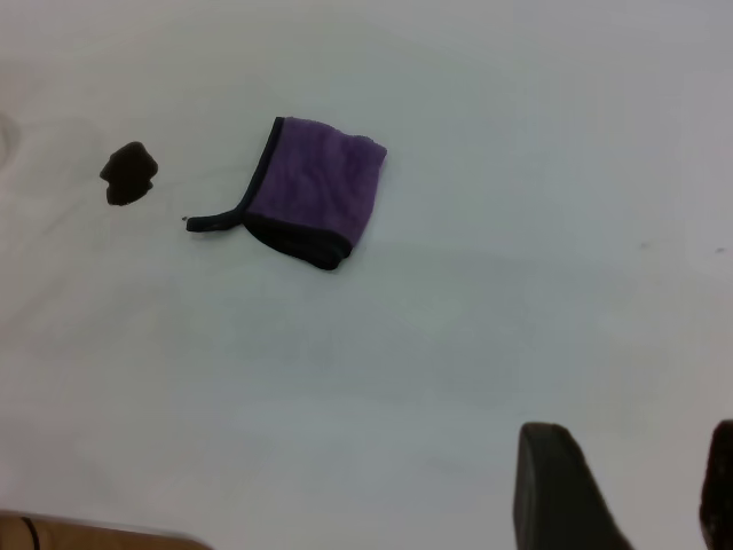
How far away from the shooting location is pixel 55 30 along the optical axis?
0.700 meters

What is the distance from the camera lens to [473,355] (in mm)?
524

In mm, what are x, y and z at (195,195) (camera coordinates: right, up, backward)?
(-142, 74, -600)

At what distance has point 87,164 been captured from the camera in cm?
61.8

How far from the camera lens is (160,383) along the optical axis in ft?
1.692

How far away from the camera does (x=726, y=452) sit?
0.122 metres

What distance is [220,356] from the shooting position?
52.6 cm

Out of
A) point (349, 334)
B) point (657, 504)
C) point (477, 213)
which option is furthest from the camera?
point (477, 213)

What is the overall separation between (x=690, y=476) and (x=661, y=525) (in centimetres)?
4.2

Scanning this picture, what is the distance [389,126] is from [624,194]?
21.3cm

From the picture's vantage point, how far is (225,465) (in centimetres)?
48.6

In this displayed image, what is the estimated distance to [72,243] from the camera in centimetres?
57.7

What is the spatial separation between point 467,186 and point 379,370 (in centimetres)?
18.8

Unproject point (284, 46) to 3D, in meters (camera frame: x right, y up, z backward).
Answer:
(-0.074, 0.231, -0.689)

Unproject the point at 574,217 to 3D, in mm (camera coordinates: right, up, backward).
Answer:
(179, 54, -586)

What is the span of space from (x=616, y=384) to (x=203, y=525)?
12.11 inches

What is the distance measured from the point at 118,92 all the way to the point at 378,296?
32.6cm

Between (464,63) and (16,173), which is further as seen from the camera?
(464,63)

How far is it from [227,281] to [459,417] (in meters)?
0.211

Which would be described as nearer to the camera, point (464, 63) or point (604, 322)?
point (604, 322)

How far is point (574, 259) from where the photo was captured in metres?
0.565

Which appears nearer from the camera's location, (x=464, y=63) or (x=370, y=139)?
(x=370, y=139)

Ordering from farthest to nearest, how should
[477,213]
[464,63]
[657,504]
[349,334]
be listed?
[464,63]
[477,213]
[349,334]
[657,504]
